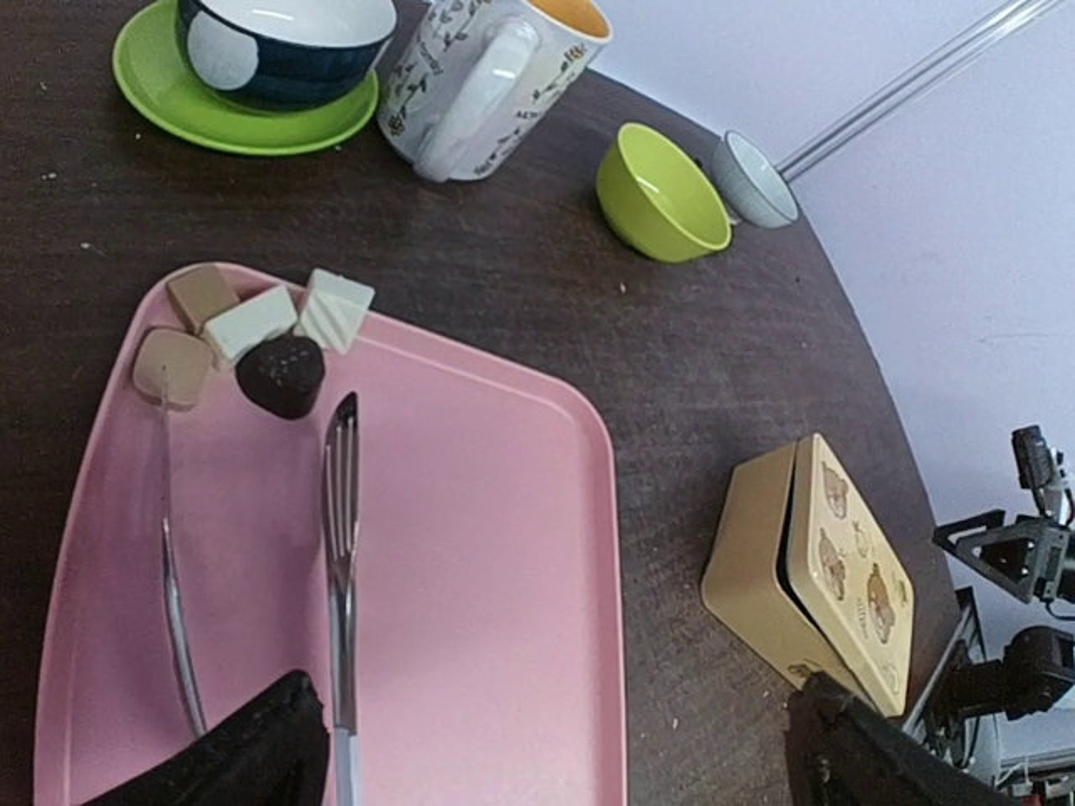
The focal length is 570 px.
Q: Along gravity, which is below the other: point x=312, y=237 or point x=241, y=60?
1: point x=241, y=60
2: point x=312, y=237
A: 2
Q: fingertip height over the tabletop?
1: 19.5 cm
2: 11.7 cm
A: 2
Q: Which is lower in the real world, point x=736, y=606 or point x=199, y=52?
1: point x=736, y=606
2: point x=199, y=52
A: 1
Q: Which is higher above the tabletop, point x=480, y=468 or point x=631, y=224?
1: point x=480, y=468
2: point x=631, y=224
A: 2
